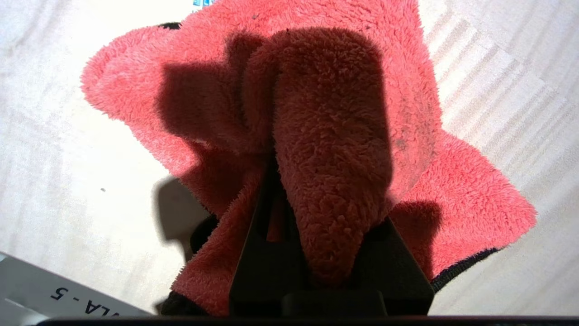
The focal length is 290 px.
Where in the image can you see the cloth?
(334,135)

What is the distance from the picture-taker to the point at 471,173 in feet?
0.40

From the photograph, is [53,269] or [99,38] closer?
[99,38]

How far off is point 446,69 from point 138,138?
0.14 m

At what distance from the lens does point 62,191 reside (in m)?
0.13

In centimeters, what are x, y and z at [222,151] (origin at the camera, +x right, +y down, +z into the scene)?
(-2.8, -0.5, 11.9)

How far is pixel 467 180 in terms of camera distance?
121 millimetres

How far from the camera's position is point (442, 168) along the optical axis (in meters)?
0.12

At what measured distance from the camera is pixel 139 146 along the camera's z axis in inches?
5.05

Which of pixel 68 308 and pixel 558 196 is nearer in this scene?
pixel 558 196

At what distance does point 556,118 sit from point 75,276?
0.24 m

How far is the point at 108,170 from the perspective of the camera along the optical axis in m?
0.13

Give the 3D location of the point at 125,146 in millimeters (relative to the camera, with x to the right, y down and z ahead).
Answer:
(-73, -8, 128)

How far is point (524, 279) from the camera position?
15.8cm

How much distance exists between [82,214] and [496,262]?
21.1 cm

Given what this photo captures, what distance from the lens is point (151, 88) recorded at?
0.11 meters

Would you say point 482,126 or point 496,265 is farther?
point 496,265
